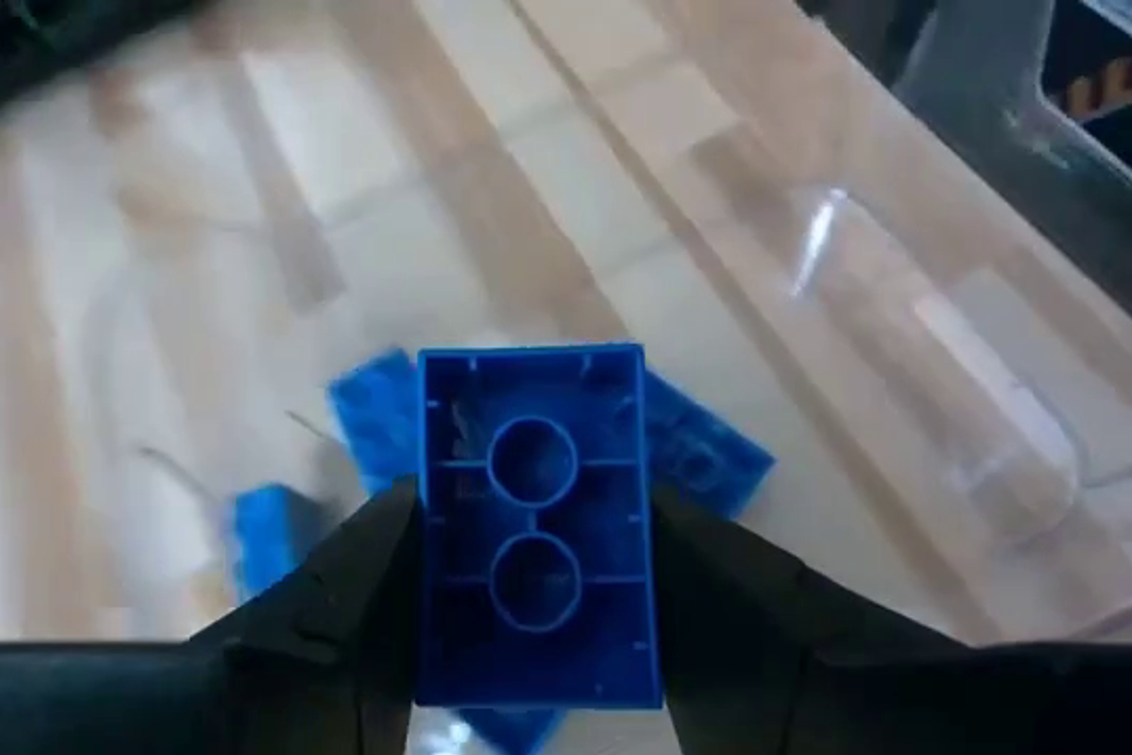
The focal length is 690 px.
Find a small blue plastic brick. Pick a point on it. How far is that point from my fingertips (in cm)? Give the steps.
Where the fingertips would meet: at (528, 504), depth ≈ 11.0 cm
Small blue plastic brick: at (536, 517), depth ≈ 9.2 cm
Forward = object depth - fingertip depth = 9.2 - 11.0 = -1.8 cm
Right of the fingertips ≈ -0.1 cm
Down from the fingertips ≈ -0.1 cm
Distance = √(forward² + right² + down²) = √((-1.8)² + (-0.1)² + (-0.1)²) = 1.8 cm
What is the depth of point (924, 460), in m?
0.223
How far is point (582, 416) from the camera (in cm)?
10.0
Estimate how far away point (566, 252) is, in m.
0.281
